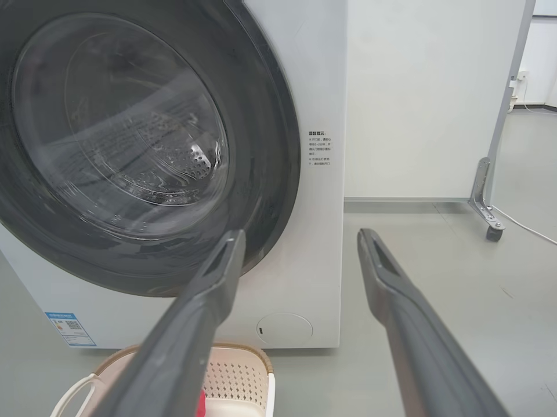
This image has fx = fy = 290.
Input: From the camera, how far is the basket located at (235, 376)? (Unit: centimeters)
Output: 50.0 cm
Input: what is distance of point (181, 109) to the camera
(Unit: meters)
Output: 0.425 m
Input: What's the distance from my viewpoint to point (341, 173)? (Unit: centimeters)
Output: 41.3 cm
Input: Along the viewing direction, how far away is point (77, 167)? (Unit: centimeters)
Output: 49.1 cm
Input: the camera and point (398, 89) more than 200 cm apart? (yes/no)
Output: No
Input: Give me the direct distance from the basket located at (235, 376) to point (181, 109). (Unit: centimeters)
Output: 44.5 cm
